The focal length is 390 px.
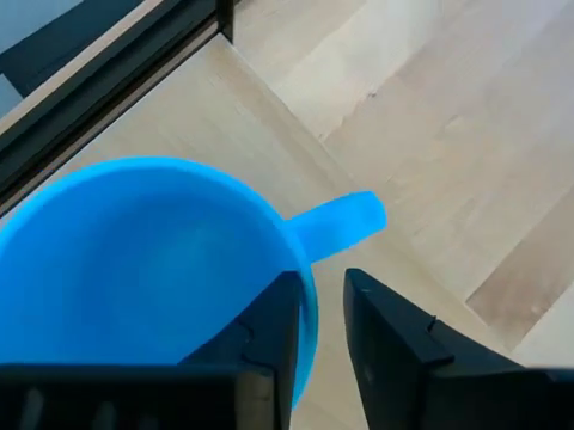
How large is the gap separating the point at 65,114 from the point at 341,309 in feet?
0.563

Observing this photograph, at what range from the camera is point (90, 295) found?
13.0 centimetres

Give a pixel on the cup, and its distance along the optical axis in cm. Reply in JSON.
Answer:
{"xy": [129, 275], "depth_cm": 14.0}

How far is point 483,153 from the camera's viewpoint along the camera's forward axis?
272 millimetres

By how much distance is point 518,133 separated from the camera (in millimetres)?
278

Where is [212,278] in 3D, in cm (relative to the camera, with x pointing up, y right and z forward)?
(-2.4, -2.9, 14.7)

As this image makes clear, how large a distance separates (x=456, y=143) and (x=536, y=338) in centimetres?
14.7

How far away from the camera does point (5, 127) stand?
191mm

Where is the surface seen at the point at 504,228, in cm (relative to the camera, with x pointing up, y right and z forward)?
(-1.0, 15.0, 27.1)

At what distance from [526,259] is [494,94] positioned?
118 millimetres

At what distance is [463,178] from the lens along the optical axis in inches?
10.52

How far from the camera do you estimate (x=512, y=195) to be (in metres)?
0.274

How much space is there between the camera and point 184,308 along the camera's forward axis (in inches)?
5.73

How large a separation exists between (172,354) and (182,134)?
4.09 inches

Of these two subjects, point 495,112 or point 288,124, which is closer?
point 288,124

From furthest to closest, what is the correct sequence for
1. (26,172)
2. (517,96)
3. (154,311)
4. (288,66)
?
(517,96) → (288,66) → (26,172) → (154,311)

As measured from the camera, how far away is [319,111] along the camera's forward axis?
250mm

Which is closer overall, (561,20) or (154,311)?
(154,311)
